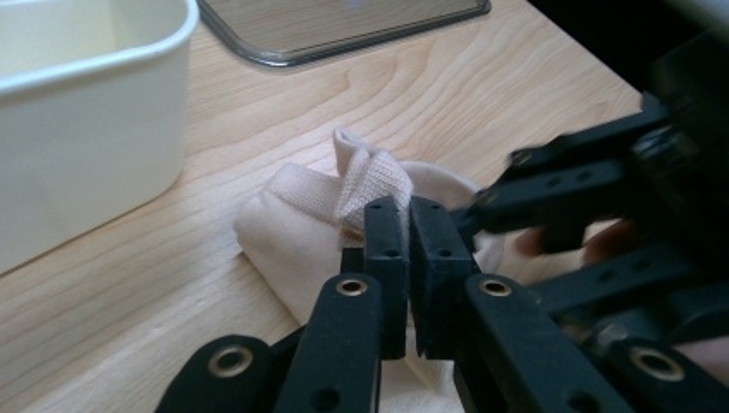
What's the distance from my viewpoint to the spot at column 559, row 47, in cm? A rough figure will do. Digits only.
41
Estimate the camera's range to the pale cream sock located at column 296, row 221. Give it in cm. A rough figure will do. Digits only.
13
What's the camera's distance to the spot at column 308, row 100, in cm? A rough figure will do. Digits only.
22
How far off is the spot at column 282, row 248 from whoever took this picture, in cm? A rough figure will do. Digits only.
13
